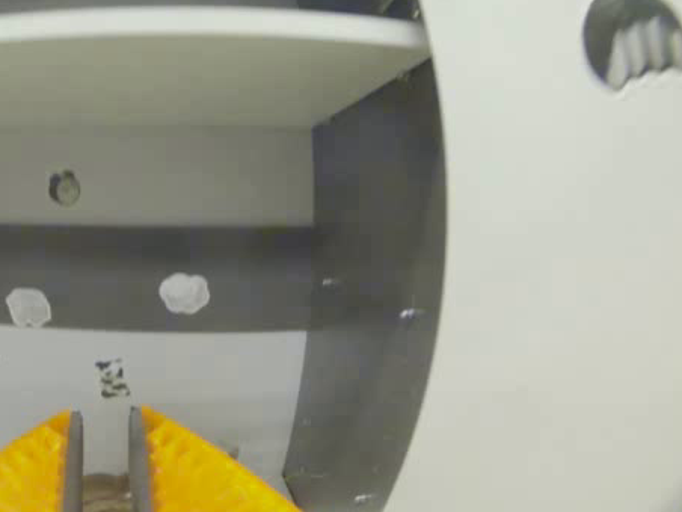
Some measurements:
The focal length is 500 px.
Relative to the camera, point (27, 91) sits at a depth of 260 millimeters.
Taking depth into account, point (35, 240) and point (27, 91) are 201 millimeters apart.
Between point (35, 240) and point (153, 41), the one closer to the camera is point (153, 41).
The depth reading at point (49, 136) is 396 millimeters.
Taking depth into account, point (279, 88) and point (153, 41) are 124 millimeters apart.
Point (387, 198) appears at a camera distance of 348 millimeters.
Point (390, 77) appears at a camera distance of 306 millimeters.
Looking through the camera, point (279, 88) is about 319 millimeters away.
